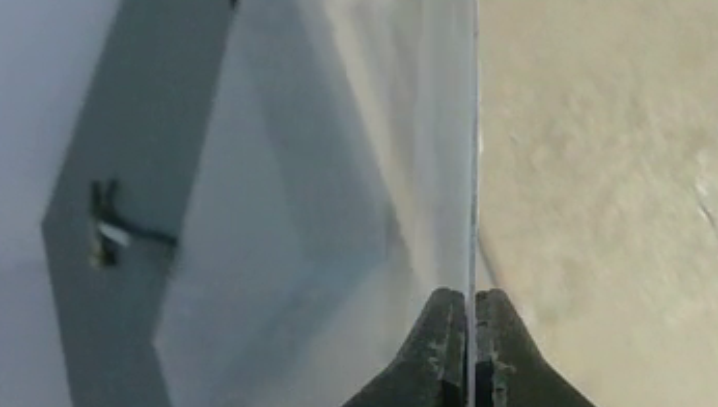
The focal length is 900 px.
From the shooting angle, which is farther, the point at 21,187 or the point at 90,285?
the point at 21,187

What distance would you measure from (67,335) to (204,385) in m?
0.27

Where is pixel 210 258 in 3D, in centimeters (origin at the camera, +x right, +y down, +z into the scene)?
(-8.5, 3.2, 54.5)

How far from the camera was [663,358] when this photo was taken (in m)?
0.29

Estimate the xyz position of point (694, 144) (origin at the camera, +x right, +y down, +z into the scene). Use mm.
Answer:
(109, -19, 282)

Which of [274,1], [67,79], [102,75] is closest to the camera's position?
[274,1]

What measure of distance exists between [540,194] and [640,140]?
0.06 m

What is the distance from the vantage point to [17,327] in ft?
3.15

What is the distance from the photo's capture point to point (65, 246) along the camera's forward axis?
0.79 metres

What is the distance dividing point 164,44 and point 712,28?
381mm

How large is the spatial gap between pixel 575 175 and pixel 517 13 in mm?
73

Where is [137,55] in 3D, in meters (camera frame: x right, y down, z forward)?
(-0.143, -0.098, 0.618)

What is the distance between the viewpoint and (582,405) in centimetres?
9.2

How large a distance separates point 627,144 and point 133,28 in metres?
0.41

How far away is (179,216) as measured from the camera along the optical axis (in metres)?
0.56

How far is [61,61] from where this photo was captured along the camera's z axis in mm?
722

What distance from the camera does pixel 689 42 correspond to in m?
0.28

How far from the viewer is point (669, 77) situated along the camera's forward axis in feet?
0.95

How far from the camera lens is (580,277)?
0.33 meters

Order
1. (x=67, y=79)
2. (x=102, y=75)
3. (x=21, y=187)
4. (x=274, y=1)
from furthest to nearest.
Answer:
(x=21, y=187) → (x=67, y=79) → (x=102, y=75) → (x=274, y=1)

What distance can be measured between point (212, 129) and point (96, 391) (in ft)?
0.97

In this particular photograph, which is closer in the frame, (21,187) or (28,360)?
(21,187)
